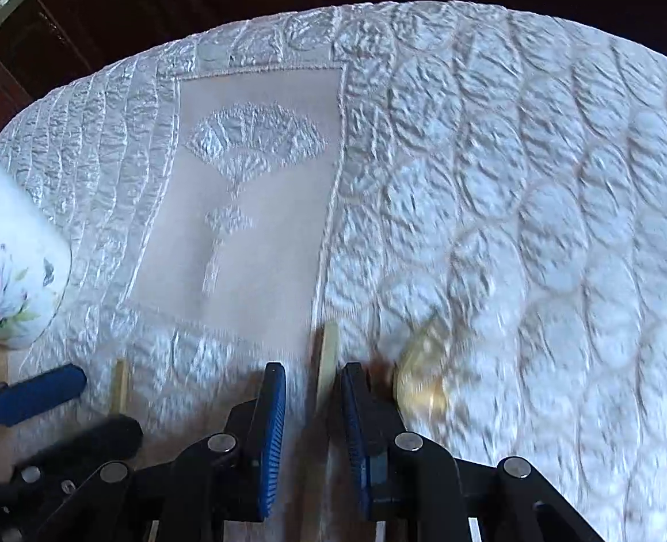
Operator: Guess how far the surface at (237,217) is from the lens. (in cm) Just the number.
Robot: 15.2
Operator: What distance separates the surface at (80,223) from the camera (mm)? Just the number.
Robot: 189
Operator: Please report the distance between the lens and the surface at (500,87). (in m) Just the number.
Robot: 0.123
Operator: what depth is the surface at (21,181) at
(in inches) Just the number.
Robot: 8.6
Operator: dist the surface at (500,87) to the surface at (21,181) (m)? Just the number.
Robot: 0.363
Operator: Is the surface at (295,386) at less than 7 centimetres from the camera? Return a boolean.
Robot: False
